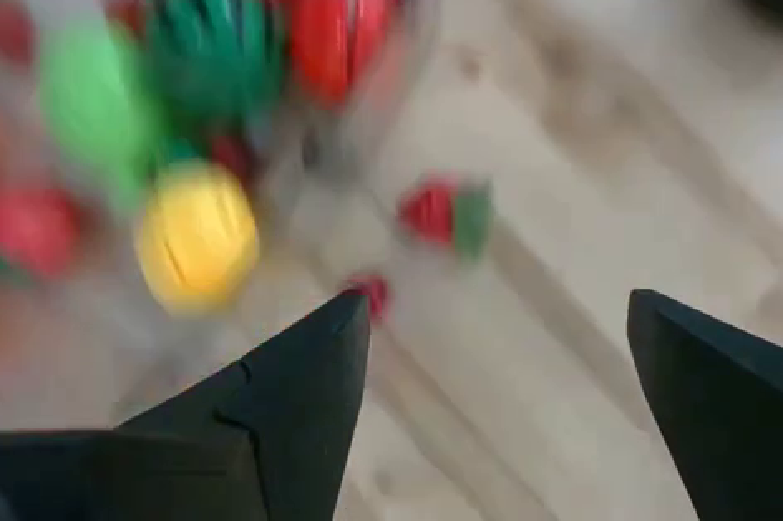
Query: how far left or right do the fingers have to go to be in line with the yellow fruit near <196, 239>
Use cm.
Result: Left by 11.7 centimeters.
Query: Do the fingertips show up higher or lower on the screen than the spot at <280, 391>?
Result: Higher.
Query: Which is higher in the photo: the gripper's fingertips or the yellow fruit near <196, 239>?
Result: The yellow fruit near <196, 239>.
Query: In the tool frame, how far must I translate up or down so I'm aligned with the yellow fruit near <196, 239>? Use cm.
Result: Down by 2.7 centimeters.
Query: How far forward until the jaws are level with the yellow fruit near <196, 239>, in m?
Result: 0.103 meters.
